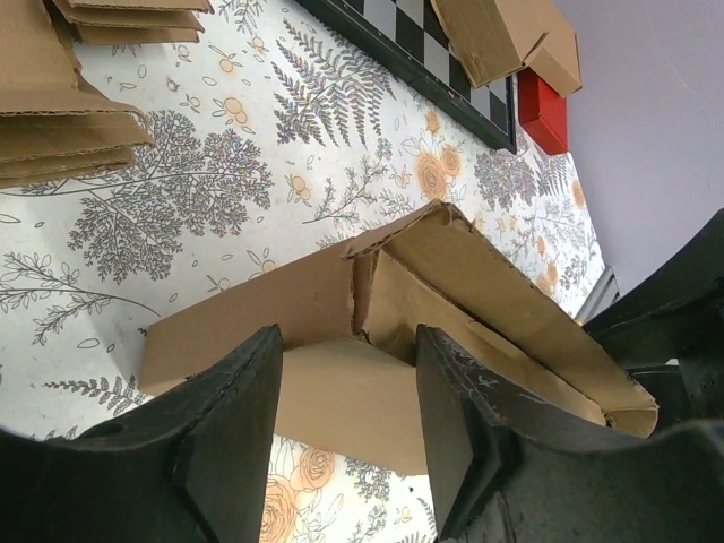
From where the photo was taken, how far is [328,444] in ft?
0.82

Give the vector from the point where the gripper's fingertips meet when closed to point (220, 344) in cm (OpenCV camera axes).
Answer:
(-4.9, 0.7, 2.9)

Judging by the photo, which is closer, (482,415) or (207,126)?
(482,415)

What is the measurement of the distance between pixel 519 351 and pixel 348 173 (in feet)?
0.63

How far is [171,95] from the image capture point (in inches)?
9.95

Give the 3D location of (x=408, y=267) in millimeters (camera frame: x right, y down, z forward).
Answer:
(15, -1, 154)

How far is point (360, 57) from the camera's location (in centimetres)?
37.4

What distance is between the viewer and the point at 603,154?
2.285 feet

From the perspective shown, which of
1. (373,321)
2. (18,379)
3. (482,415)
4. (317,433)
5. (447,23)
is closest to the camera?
(482,415)

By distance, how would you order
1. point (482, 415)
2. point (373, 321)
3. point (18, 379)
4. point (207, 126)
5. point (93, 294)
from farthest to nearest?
point (207, 126)
point (93, 294)
point (18, 379)
point (373, 321)
point (482, 415)

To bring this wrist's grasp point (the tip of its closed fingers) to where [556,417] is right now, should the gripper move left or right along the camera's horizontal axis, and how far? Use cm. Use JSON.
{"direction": "right", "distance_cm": 3.5}

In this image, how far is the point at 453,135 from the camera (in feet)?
1.50

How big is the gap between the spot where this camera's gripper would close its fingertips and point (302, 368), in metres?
0.02

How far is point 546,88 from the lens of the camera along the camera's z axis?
59.2 cm

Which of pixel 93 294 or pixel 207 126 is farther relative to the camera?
pixel 207 126

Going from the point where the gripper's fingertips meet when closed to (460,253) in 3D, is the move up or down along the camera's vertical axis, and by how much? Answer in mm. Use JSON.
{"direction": "up", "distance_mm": 26}

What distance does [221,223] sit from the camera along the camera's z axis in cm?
26.2

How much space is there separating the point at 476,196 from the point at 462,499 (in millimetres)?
414

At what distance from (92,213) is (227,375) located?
15.5 cm

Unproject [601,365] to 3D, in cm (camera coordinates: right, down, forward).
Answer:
(10.7, 4.2, 21.7)

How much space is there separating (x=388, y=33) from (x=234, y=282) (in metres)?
0.23

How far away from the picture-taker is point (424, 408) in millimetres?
134

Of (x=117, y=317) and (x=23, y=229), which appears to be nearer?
(x=23, y=229)

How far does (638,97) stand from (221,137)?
0.60 m

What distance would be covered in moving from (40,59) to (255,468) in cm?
17.4

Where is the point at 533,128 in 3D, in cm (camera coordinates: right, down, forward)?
(20.5, -17.1, 58.4)

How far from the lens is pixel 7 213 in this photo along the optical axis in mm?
192
